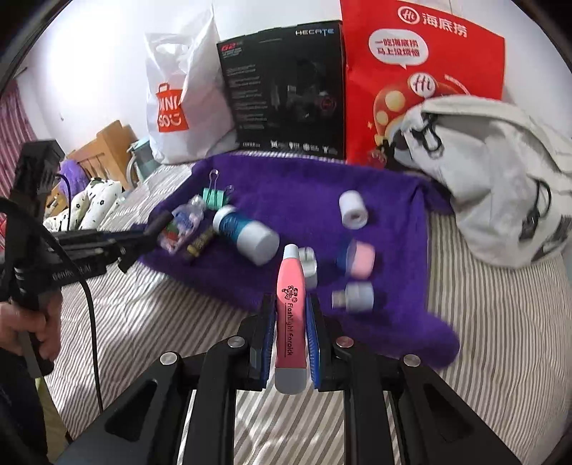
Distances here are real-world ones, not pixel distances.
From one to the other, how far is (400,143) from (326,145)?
0.123 m

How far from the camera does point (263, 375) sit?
0.064 metres

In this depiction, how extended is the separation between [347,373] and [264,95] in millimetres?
376

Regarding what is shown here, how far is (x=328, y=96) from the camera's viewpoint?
0.870 ft

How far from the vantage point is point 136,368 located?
0.160 m

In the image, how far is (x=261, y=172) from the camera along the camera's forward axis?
312 mm

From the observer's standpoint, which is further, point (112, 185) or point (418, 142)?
point (112, 185)

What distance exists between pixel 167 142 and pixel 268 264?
1.146 feet

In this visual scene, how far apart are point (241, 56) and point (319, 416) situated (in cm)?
45.9

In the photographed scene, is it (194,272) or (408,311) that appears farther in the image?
(194,272)

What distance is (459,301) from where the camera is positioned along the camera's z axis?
0.550 feet

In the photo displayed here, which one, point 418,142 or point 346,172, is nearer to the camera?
point 418,142

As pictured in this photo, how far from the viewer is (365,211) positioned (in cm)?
22.1

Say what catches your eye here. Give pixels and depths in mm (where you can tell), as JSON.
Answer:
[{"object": "pink flashlight earpick", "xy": [291, 304], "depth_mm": 114}, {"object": "grey backpack", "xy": [501, 171]}, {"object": "pink-and-blue cap", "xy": [361, 259], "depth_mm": 191}]

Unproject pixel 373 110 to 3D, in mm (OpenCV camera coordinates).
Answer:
(110, -177, 240)

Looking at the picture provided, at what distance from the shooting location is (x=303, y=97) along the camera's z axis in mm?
281

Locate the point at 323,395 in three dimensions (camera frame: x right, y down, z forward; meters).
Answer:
(0.026, 0.118, 0.141)

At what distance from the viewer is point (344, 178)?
272 millimetres
